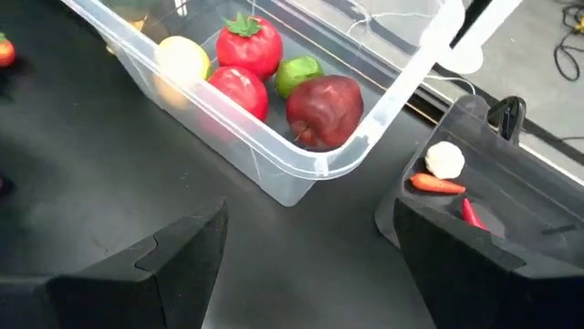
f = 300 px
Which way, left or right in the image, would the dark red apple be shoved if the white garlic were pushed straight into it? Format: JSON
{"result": "left"}
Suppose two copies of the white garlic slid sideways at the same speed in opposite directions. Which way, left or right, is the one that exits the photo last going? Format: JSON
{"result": "left"}
